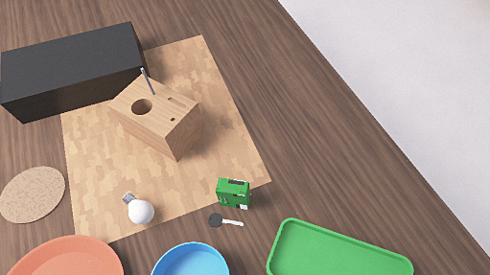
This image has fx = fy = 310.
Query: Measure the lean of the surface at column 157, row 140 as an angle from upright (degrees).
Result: 0
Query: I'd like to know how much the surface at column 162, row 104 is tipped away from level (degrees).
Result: 0
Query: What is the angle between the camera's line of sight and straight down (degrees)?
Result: 35
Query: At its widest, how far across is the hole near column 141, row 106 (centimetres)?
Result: 3.4
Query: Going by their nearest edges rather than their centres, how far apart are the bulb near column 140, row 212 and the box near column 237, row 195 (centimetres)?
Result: 9.9
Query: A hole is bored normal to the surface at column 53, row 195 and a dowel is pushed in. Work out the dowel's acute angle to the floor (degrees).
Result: 90
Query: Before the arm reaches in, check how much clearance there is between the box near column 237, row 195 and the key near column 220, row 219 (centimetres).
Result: 1.4
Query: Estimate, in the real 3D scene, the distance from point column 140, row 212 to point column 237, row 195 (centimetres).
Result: 14.3
